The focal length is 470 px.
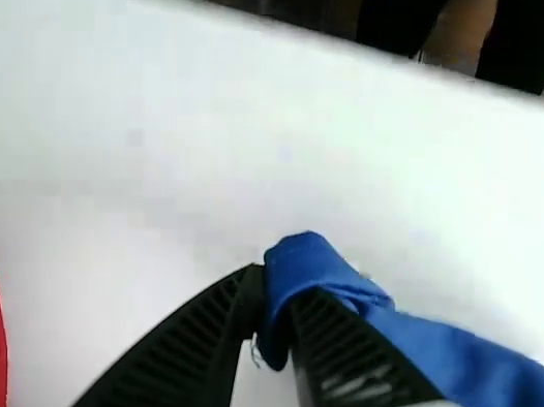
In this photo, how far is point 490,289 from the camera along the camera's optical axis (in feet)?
1.24

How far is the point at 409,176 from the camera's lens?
419mm

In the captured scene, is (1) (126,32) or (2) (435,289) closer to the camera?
(2) (435,289)

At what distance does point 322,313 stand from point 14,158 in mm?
374

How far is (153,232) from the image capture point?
37.9 cm

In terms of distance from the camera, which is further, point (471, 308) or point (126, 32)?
point (126, 32)

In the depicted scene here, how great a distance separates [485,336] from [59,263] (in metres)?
0.34

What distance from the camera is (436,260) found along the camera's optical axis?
1.259ft

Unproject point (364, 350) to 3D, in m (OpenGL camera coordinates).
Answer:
(0.019, -0.031, -0.097)

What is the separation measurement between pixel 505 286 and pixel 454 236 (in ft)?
0.19

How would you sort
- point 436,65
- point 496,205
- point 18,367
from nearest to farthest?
point 18,367, point 496,205, point 436,65

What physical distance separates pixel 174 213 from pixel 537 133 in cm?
35.4

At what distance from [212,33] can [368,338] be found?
0.44 meters

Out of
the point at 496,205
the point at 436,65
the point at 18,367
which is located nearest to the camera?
the point at 18,367

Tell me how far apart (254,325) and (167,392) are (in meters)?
0.04

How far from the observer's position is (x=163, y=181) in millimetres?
401

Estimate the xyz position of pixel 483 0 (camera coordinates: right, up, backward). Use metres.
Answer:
(0.486, 0.467, -1.067)

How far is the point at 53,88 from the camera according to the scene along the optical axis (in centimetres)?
43.9

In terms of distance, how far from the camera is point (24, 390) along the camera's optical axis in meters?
0.32

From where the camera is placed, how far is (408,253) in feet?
1.26

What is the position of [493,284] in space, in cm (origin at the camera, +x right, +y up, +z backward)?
(18.4, -6.7, -37.9)

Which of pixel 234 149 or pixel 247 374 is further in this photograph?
pixel 234 149

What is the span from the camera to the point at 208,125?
43.0 cm
